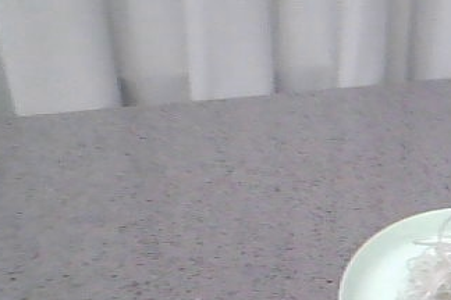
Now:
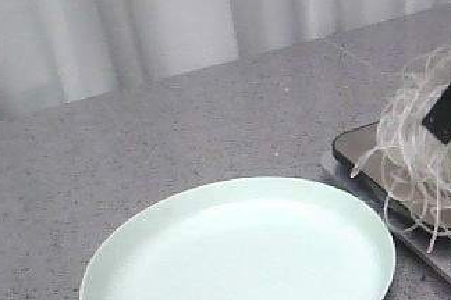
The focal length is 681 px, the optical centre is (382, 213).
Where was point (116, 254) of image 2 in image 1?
[373, 257]
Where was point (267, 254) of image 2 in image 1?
out of view
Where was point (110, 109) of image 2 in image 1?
[375, 101]
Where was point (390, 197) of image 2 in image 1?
out of view
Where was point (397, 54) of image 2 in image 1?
out of view
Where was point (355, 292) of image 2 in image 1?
out of view
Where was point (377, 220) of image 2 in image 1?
out of view
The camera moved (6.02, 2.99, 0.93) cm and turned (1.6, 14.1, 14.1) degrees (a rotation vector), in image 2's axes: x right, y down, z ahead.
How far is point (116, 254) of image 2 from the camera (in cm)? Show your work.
Match in image 1: (373, 257)
Lens distortion: small
Corrected for the turn = (373, 257) rotated by (-1.6, -14.1, -14.1) degrees = (217, 300)
Parallax in x = 217 - 116 = 101 px
Pixels from centre = 217 - 382 = -165 px
Depth = (focal length * move right - pixels from centre * move ahead) / parallax = (681 * 6.02 - (-165) * 0.93) / 101 = (4099.62 - (-153.45)) / 101 = 4253.07 / 101 = 42.1 cm
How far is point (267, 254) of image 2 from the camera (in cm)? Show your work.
Match in image 1: out of view, so can't triangulate
Estimated depth ≈ 44.0 cm
